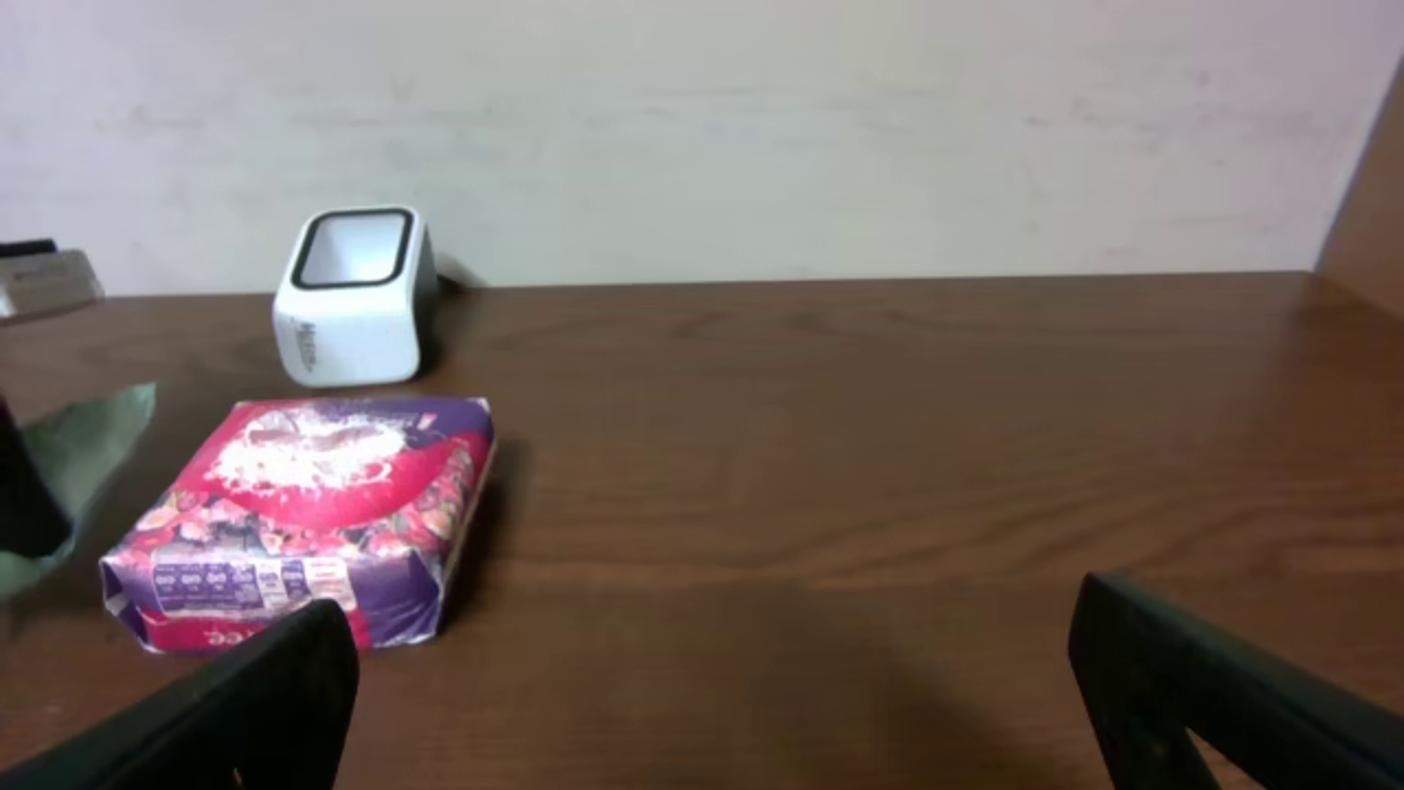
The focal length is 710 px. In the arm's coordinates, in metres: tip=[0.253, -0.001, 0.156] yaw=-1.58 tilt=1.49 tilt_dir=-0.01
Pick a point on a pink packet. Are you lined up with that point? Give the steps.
Pink packet: at (308, 516)
Where the gripper would land, going straight down: below the picture
Offset right in the picture ≈ -0.154 m
Offset up in the picture ≈ 0.153 m
Picture right, in the arm's axes = (cos(yaw), sin(yaw)) = (cos(-1.58), sin(-1.58)) = (-0.009, -1.000)
Picture up, in the arm's axes = (-sin(yaw), cos(yaw)) = (1.000, -0.009)
Move = offset right × picture right + offset up × picture up = -0.154 × (-0.009, -1.000) + 0.153 × (1.000, -0.009) = (0.154, 0.153) m
New position = tip + move = (0.253, -0.001) + (0.154, 0.153) = (0.407, 0.152) m
Distance to move = √(0.154² + 0.153²) = 0.217 m
Lined up (within 0.02 m)? 0.217 ≥ 0.02, so no
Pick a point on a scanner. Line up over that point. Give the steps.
Scanner: at (352, 297)
Where the gripper would land, going straight down: below the picture
Offset right in the picture ≈ -0.220 m
Offset up in the picture ≈ 0.354 m
Picture right, in the arm's axes = (cos(yaw), sin(yaw)) = (cos(-1.58), sin(-1.58)) = (-0.009, -1.000)
Picture up, in the arm's axes = (-sin(yaw), cos(yaw)) = (1.000, -0.009)
Move = offset right × picture right + offset up × picture up = -0.220 × (-0.009, -1.000) + 0.354 × (1.000, -0.009) = (0.356, 0.217) m
New position = tip + move = (0.253, -0.001) + (0.356, 0.217) = (0.609, 0.216) m
Distance to move = √(0.356² + 0.217²) = 0.417 m
Lined up to begin with (within 0.02 m)? 0.417 ≥ 0.02, so no
